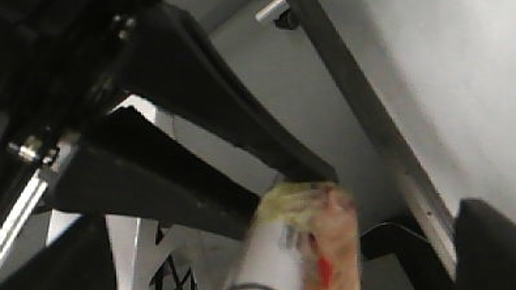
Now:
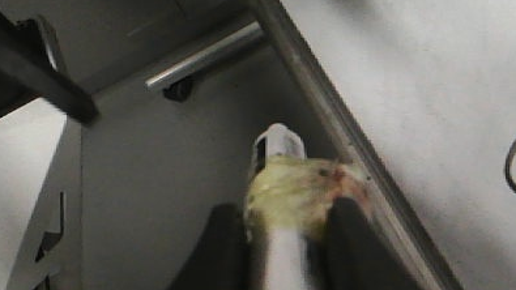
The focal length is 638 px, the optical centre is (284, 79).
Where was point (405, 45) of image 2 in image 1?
[451, 76]
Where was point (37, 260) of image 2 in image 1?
[157, 242]
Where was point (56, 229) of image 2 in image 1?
hidden
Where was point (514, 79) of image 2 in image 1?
out of view
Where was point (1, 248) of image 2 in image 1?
[123, 236]
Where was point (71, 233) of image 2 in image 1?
hidden
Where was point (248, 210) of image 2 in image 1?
on the gripper
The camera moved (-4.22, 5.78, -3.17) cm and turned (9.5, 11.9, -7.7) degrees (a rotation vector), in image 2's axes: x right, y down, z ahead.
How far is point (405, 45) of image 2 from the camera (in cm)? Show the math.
In image 1: (451, 76)
Lens distortion: small
Without the rotation = (451, 76) rotated by (-9.5, -11.9, 7.7) degrees = (308, 195)
Parallax in y = 195 - 45 = 150 px
Pixels from centre = 195 - 79 = 116 px
Depth = (focal length * move down - pixels from centre * move ahead) / parallax = (638 * 5.78 - 116 * (-3.17)) / 150 = (3687.64 - (-367.72)) / 150 = 4055.36 / 150 = 27.0 cm
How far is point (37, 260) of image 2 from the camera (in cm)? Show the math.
In image 1: (157, 242)
Lens distortion: small
Without the rotation = (157, 242) rotated by (-9.5, -11.9, 7.7) degrees = (-33, 347)
Parallax in y = 347 - 260 = 87 px
Pixels from centre = 347 - 79 = 268 px
Depth = (focal length * move down - pixels from centre * move ahead) / parallax = (638 * 5.78 - 268 * (-3.17)) / 87 = (3687.64 - (-849.56)) / 87 = 4537.2 / 87 = 52.2 cm
